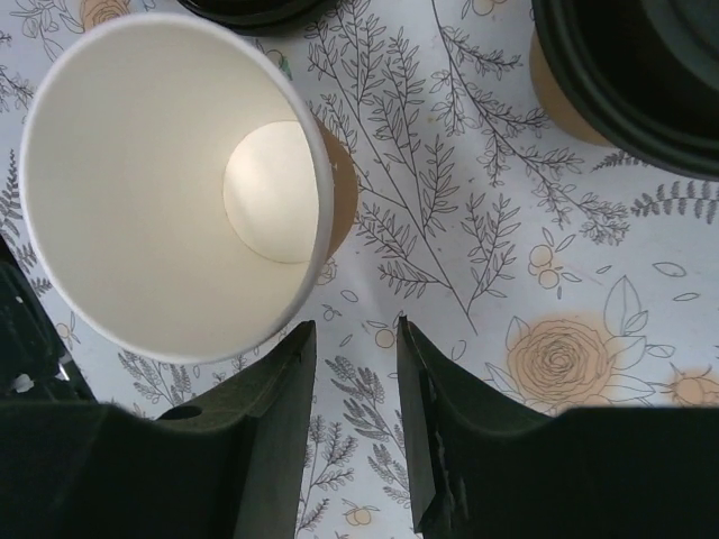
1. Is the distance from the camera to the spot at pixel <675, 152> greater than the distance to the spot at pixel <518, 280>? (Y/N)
N.
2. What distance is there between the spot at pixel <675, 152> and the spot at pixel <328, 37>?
14.2 cm.
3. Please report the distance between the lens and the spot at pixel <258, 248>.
19.8 cm.
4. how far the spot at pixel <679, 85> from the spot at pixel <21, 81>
26.7 cm.
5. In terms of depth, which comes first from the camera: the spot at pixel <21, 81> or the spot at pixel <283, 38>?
The spot at pixel <283, 38>.
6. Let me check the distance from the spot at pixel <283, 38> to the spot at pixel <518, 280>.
14.3 cm.
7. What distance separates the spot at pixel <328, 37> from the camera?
18.2 cm.
